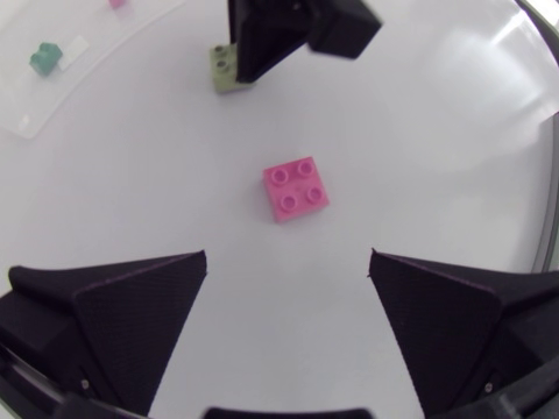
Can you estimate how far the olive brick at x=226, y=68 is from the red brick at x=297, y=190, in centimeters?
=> 10.0 centimeters
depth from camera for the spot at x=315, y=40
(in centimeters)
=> 7.9 centimeters
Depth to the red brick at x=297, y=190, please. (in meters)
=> 0.153 meters
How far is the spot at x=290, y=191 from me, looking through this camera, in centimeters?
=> 15.2 centimeters
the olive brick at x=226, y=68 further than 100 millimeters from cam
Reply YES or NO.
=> YES
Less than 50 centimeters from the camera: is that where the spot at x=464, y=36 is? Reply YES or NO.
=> YES
